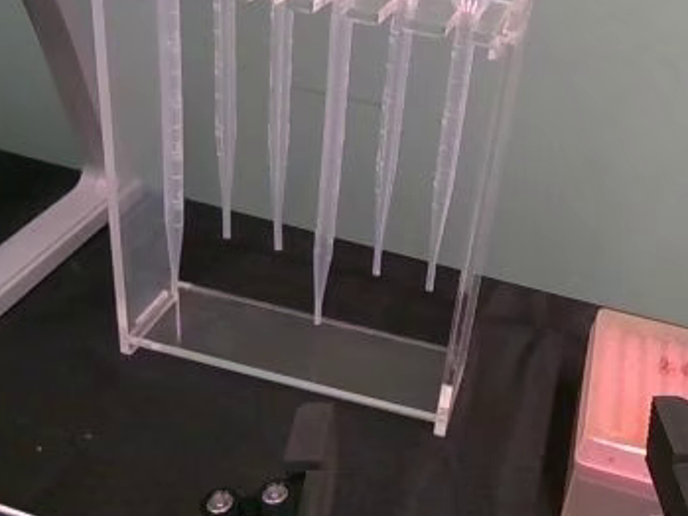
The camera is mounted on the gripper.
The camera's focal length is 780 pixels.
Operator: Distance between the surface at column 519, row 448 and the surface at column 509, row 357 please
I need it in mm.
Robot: 56 mm
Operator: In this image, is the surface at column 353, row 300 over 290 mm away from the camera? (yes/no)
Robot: yes
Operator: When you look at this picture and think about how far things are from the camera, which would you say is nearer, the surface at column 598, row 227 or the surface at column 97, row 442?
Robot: the surface at column 97, row 442
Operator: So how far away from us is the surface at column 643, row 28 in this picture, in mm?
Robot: 606 mm
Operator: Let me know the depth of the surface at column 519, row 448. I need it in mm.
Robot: 345 mm
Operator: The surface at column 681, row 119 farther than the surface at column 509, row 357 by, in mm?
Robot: 251 mm
